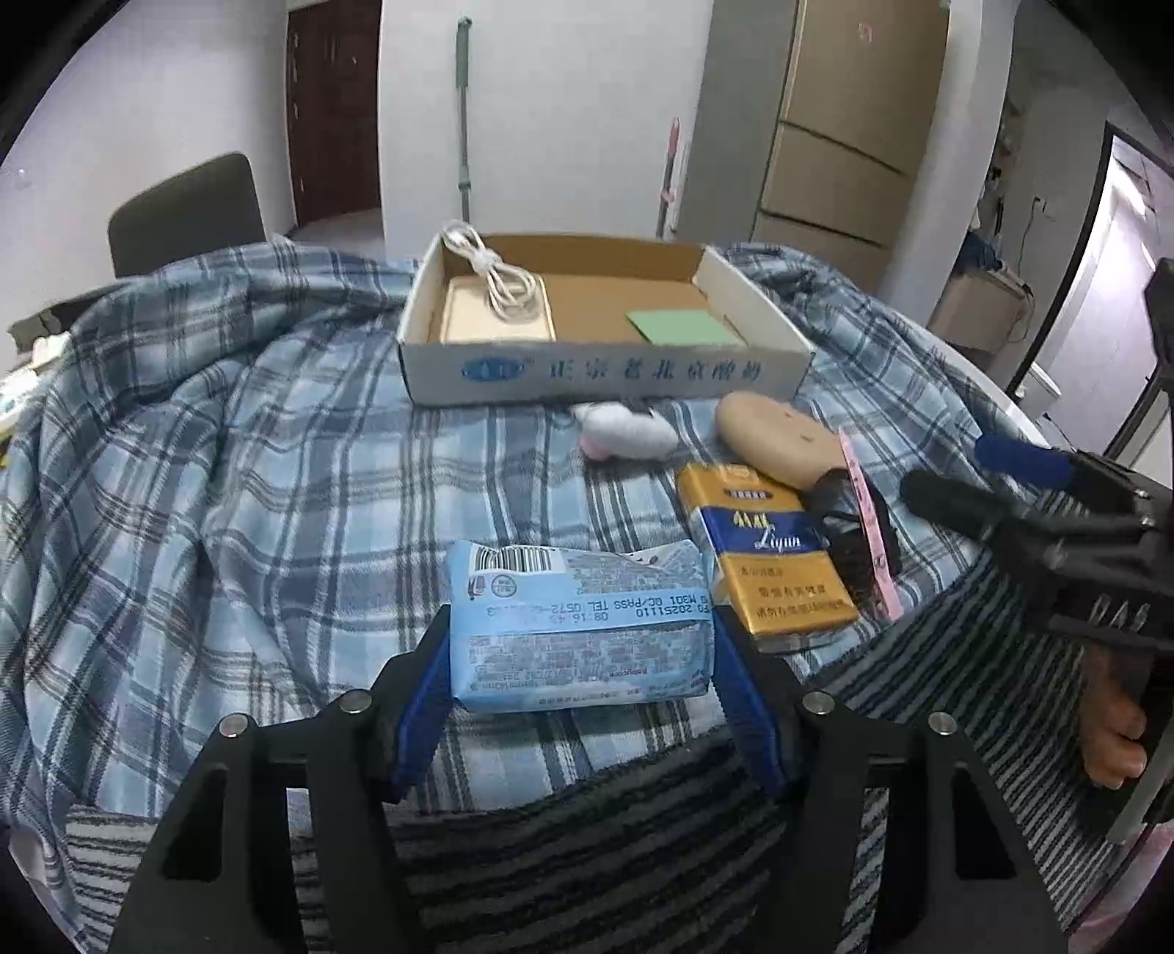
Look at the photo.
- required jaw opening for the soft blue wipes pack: 38 mm.
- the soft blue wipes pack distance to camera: 100 mm.
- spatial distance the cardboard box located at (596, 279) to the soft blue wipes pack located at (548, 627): 338 mm.
